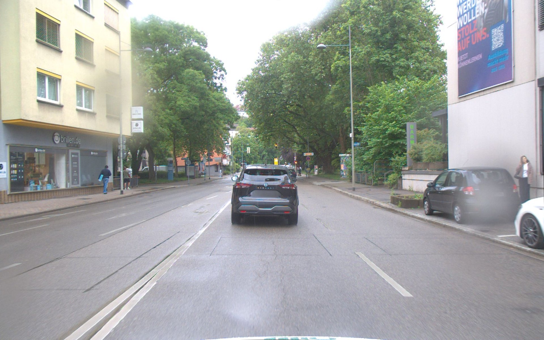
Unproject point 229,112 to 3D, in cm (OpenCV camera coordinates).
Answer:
(-526, -581, 5068)

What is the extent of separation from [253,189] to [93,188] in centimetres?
2166

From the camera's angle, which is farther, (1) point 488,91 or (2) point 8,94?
(2) point 8,94

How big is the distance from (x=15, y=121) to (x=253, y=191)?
15.9 metres

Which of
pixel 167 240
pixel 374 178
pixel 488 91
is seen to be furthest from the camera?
pixel 374 178

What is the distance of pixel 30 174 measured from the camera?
91.2 ft

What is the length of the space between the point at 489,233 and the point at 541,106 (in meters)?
7.25

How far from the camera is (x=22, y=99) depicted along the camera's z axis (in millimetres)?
21599

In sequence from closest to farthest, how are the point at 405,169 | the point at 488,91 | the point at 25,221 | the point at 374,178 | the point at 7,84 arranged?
the point at 25,221 → the point at 488,91 → the point at 7,84 → the point at 405,169 → the point at 374,178

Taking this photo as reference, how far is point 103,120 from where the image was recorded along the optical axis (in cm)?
2940

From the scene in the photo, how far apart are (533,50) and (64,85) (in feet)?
73.8

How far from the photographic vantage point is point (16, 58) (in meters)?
21.6

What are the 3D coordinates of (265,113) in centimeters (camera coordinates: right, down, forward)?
(-143, -688, 6123)

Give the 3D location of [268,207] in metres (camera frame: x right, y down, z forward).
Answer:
(-0.19, 0.97, 11.42)

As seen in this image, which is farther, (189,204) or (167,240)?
(189,204)

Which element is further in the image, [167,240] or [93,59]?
[93,59]

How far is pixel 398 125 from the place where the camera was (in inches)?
1266

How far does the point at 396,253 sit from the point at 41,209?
54.4ft

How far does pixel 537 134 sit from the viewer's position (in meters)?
15.6

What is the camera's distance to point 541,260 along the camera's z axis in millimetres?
7615

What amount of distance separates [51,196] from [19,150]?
3470mm

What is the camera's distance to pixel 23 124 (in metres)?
22.5

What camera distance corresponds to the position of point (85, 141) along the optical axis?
29.2m
